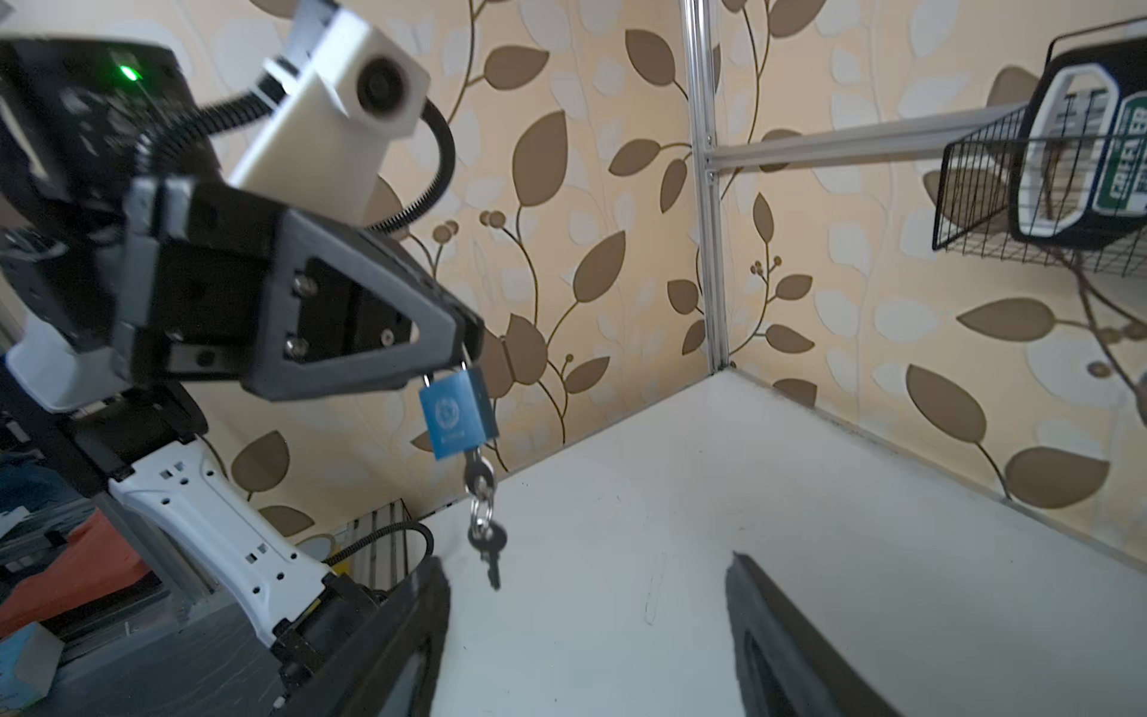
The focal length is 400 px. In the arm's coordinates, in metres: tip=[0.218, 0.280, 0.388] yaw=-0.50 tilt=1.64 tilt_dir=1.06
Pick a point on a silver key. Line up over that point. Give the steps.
Silver key: at (479, 479)
Going straight down, the gripper lands: below the picture
Gap right in the picture ≈ -0.035 m
Gap up in the picture ≈ 0.041 m
Picture right, in the arm's axes = (cos(yaw), sin(yaw)) = (cos(-0.50), sin(-0.50)) = (0.878, -0.479)
Picture up, in the arm's axes = (-sin(yaw), cos(yaw)) = (0.479, 0.878)
Move = gap right × picture right + gap up × picture up = -0.035 × (0.878, -0.479) + 0.041 × (0.479, 0.878) = (-0.011, 0.053) m
Goal = tip + move = (0.218, 0.280) + (-0.011, 0.053) = (0.207, 0.333) m
Distance to move = √((-0.011)² + 0.053²) = 0.054 m
Lined up to begin with (within 0.02 m)? 0.054 ≥ 0.02, so no
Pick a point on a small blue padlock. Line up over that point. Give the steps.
Small blue padlock: at (458, 413)
Going straight down, the gripper lands: below the picture
Gap right in the picture ≈ -0.039 m
Gap up in the picture ≈ 0.049 m
Picture right, in the arm's axes = (cos(yaw), sin(yaw)) = (cos(-0.50), sin(-0.50)) = (0.878, -0.479)
Picture up, in the arm's axes = (-sin(yaw), cos(yaw)) = (0.479, 0.878)
Move = gap right × picture right + gap up × picture up = -0.039 × (0.878, -0.479) + 0.049 × (0.479, 0.878) = (-0.011, 0.062) m
Goal = tip + move = (0.218, 0.280) + (-0.011, 0.062) = (0.207, 0.342) m
Distance to move = √((-0.011)² + 0.062²) = 0.063 m
Lined up to begin with (within 0.02 m)? 0.063 ≥ 0.02, so no
